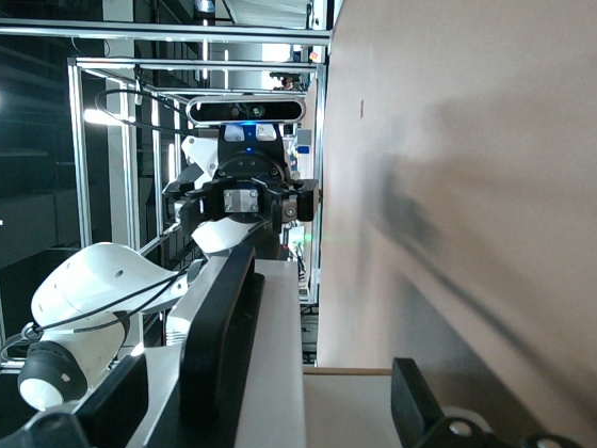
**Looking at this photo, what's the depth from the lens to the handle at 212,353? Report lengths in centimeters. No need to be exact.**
16 cm.

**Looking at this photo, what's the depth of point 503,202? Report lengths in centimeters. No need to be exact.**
23 cm.

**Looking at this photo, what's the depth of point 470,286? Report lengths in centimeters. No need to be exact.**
27 cm.

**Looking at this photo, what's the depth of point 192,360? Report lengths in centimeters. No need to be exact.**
16 cm.

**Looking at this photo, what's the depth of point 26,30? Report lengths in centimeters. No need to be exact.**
126 cm.

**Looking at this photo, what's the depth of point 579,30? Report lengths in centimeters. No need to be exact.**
17 cm.

